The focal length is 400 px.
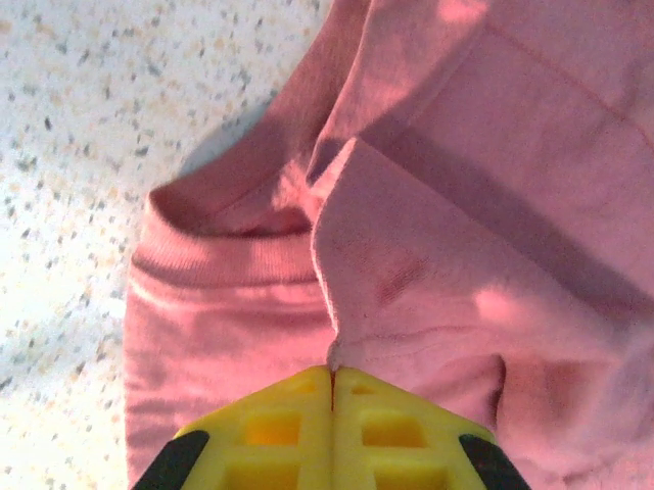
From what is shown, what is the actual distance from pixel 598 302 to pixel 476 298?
0.064 m

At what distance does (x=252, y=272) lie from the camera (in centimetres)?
13.9

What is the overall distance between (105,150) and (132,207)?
0.065 ft

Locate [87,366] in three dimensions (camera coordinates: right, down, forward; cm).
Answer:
(-8.7, 4.5, 14.3)

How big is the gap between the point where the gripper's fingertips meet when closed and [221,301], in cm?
6.0

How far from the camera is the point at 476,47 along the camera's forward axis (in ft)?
0.431

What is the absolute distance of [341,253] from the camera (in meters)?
0.125

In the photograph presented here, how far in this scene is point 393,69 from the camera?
127 mm

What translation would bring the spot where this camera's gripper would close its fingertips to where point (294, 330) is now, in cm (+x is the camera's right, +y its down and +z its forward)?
(-1.3, -0.2, 5.5)

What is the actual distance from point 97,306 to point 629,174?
0.204m

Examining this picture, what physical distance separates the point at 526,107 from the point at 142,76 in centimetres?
13.0

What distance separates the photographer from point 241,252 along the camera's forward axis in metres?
0.135

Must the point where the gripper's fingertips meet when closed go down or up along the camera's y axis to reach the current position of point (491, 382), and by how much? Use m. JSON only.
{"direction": "down", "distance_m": 0.023}

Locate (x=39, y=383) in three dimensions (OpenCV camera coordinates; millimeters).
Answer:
(-104, 50, 142)

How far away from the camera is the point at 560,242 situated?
155 millimetres

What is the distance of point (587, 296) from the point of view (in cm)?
16.3

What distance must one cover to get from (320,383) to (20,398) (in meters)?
0.129

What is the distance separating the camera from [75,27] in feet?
0.387

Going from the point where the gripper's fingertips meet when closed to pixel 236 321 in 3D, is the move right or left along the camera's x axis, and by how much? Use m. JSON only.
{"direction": "left", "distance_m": 0.033}

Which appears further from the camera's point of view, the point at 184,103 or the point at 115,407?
the point at 115,407

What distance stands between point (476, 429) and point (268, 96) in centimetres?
11.2

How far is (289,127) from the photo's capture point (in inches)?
5.17

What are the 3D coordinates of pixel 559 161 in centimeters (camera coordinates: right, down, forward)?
(8.7, -3.1, 14.7)

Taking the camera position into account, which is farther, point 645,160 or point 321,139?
point 645,160
